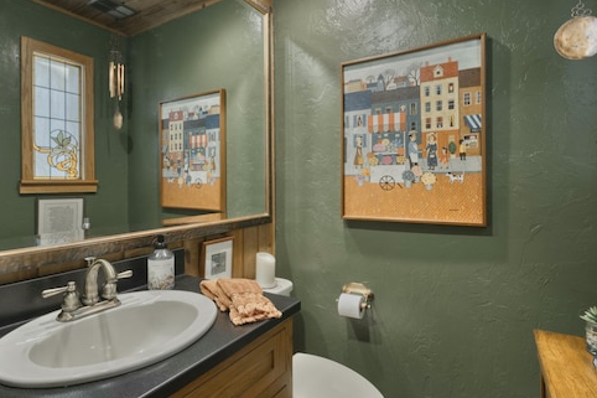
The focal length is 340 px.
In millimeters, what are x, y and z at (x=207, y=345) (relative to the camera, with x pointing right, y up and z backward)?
(-228, -361, -851)

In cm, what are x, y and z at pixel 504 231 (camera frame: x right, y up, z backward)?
(81, -13, -141)

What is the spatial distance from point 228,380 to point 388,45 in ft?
4.91

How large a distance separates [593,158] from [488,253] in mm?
489

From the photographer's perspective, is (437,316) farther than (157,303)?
Yes

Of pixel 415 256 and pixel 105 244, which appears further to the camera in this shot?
pixel 415 256

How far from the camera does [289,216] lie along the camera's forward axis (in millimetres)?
1922

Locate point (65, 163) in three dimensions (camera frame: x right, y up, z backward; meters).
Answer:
(-0.75, 0.12, -1.06)

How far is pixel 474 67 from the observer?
1409mm

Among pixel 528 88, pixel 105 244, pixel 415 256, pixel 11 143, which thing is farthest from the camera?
pixel 415 256

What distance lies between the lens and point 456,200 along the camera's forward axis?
57.9 inches

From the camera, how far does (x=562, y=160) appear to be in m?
1.31

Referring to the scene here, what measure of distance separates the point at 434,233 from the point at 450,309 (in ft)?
1.08

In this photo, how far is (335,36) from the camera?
5.67 feet

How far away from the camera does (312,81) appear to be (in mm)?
1799

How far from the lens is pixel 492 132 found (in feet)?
4.64

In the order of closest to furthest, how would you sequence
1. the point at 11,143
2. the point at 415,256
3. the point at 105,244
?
the point at 11,143, the point at 105,244, the point at 415,256

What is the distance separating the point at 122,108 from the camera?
4.00 ft

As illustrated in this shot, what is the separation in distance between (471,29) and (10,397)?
6.00 ft

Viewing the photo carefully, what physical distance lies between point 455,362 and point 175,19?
1.91 metres

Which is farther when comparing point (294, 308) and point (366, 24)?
point (366, 24)

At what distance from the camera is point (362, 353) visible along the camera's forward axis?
1741 millimetres

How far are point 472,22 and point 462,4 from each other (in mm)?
95
